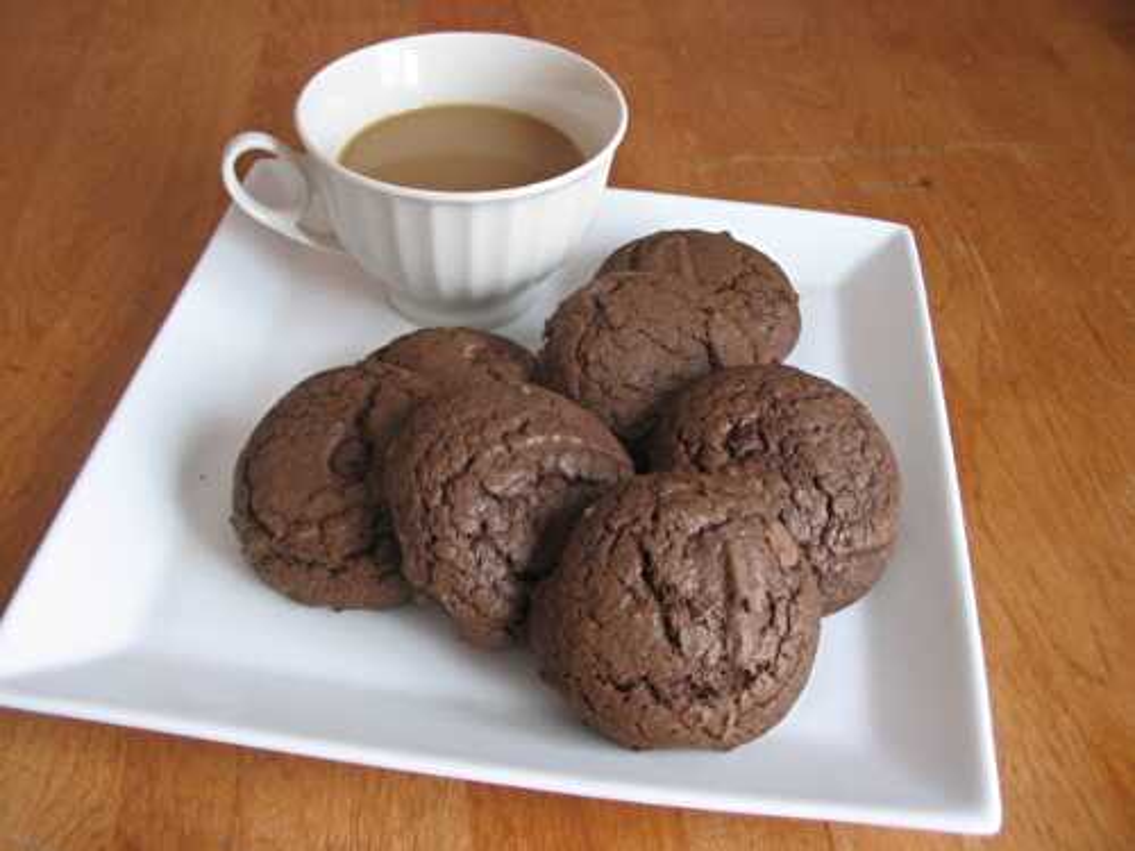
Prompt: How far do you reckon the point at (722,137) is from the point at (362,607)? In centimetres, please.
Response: 27 cm

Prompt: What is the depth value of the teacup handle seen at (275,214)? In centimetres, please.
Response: 47 cm

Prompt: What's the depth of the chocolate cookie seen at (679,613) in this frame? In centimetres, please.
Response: 35 cm

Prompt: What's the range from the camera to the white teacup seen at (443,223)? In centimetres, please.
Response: 44 cm

